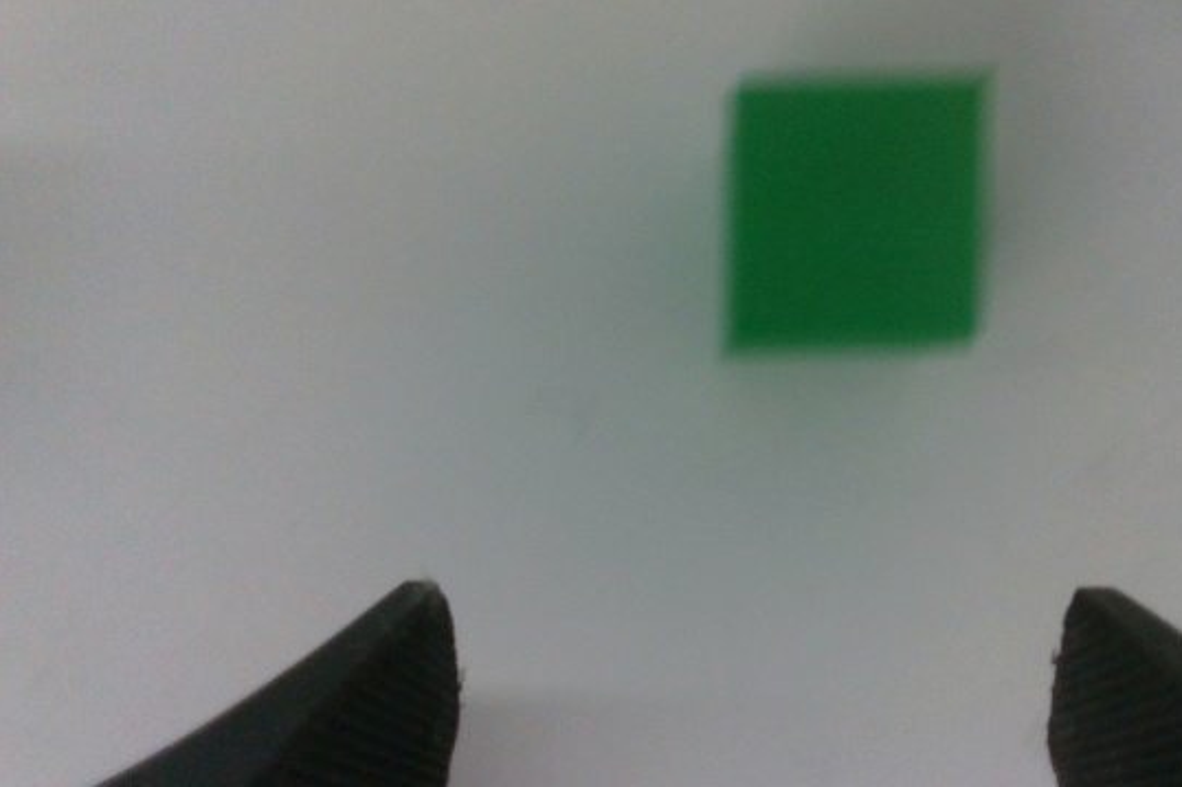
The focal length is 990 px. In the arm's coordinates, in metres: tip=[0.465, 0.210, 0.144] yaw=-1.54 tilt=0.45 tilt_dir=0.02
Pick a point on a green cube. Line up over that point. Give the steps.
Green cube: at (855, 150)
Where the gripper would land: (722, 577)
Offset right in the picture ≈ 0.025 m
Offset up in the picture ≈ 0.086 m
Picture right, in the arm's axes = (cos(yaw), sin(yaw)) = (cos(-1.54), sin(-1.54)) = (0.031, -1.000)
Picture up, in the arm's axes = (-sin(yaw), cos(yaw)) = (1.000, 0.031)
Move = offset right × picture right + offset up × picture up = 0.025 × (0.031, -1.000) + 0.086 × (1.000, 0.031) = (0.087, -0.022) m
Target = tip + move = (0.465, 0.210) + (0.087, -0.022) = (0.552, 0.188) m
Length of the move = √(0.087² + (-0.022)²) = 0.090 m
Lined up before moving (within 0.02 m)? 0.090 ≥ 0.02, so no
